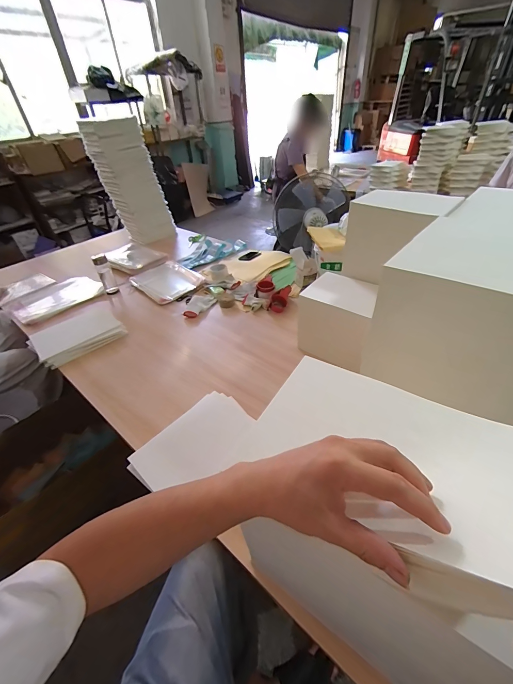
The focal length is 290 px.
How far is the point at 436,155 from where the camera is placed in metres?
2.143

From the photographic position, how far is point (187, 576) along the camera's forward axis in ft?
1.900

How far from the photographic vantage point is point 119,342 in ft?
3.694

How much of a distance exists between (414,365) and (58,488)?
1351 mm

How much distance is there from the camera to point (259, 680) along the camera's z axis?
68.4 centimetres

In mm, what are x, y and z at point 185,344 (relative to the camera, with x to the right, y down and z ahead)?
(-297, 10, 1210)

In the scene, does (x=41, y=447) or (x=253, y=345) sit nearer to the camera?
(x=253, y=345)

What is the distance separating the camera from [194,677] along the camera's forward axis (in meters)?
0.463

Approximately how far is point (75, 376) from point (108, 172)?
1.186 meters

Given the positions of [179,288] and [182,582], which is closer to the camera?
[182,582]

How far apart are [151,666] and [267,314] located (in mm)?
1007

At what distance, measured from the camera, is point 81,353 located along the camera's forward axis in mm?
1077

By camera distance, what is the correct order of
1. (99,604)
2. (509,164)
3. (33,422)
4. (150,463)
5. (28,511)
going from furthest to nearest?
1. (509,164)
2. (33,422)
3. (28,511)
4. (150,463)
5. (99,604)

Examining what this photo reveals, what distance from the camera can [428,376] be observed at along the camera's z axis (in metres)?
0.551

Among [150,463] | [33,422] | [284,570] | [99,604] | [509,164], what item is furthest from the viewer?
[509,164]

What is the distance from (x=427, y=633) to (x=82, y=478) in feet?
4.041

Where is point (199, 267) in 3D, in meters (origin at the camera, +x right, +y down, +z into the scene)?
(-0.298, -0.393, 1.535)

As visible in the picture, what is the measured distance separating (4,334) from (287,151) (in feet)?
7.448

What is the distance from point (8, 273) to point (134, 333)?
946mm

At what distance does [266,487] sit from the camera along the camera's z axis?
260 mm

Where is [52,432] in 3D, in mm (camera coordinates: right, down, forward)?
(-949, 421, 1353)

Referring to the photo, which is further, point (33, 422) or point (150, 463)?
point (33, 422)

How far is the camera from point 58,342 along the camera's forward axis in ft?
3.568
